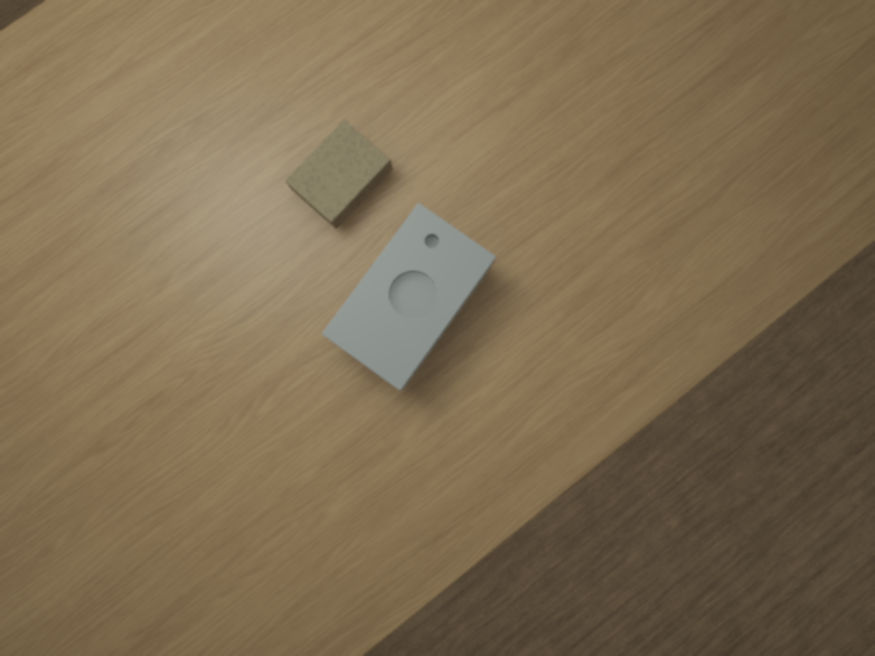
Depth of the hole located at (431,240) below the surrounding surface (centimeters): 0.7
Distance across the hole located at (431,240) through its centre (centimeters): 1.4
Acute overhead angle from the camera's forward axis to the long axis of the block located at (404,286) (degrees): 37
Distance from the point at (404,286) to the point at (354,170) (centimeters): 13.5
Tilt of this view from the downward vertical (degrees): 5
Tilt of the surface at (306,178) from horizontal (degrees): 0
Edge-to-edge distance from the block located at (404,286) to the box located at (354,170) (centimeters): 5.9
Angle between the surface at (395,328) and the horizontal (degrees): 0
